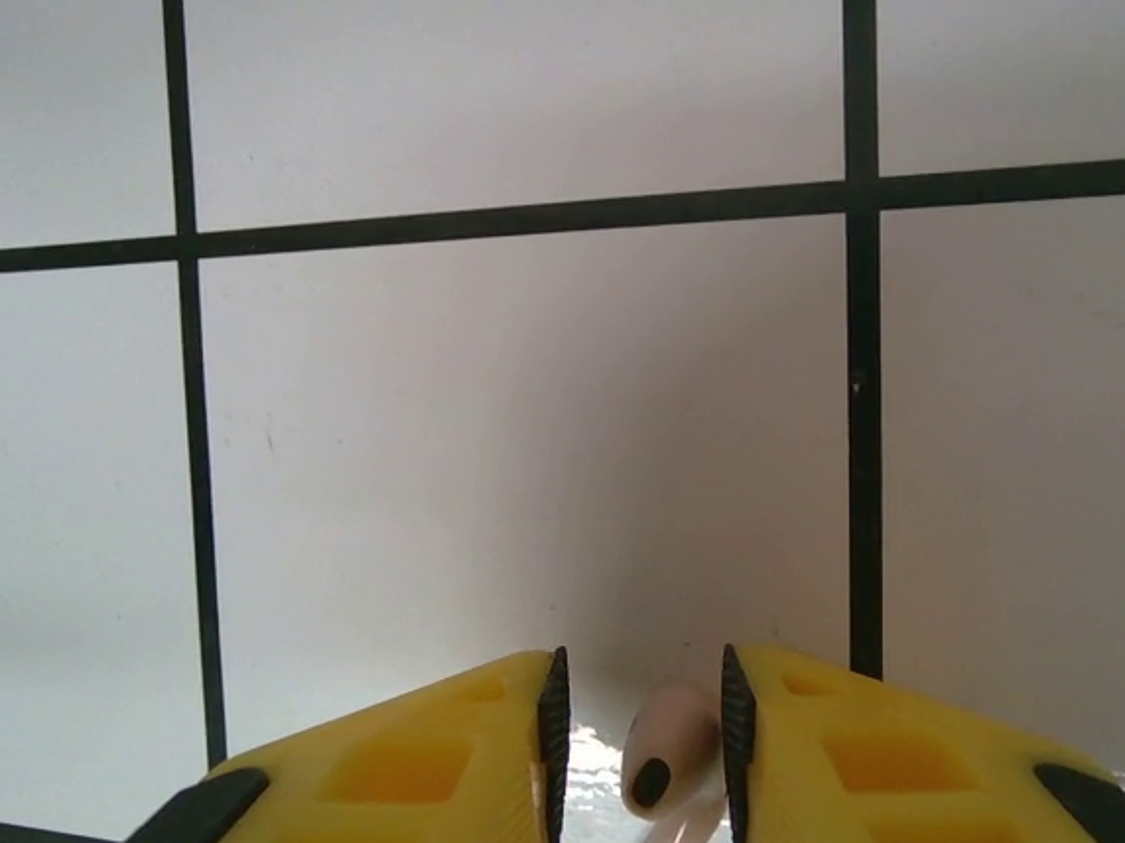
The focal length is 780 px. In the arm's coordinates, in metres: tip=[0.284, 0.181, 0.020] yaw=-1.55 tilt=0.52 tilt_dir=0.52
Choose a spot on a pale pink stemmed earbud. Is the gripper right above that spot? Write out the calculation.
Pale pink stemmed earbud: pixel (666, 741)
Spot straight below the gripper: (666, 658)
Offset right in the picture ~ 0.000 m
Offset up in the picture ~ -0.011 m
Picture right, in the arm's axes = (cos(yaw), sin(yaw)) = (cos(-1.55), sin(-1.55)) = (0.021, -1.000)
Picture up, in the arm's axes = (-sin(yaw), cos(yaw)) = (1.000, 0.021)
Move = offset right * picture right + offset up * picture up = 0.000 * (0.021, -1.000) + (-0.011) * (1.000, 0.021) = (-0.011, 0.000) m
Target = tip + move = (0.284, 0.181) + (-0.011, 0.000) = (0.273, 0.181) m
Length of the move = sqrt((-0.011)**2 + 0.000**2) = 0.011 m
Lined up (within 0.02 m)? 0.011 < 0.02, so yes
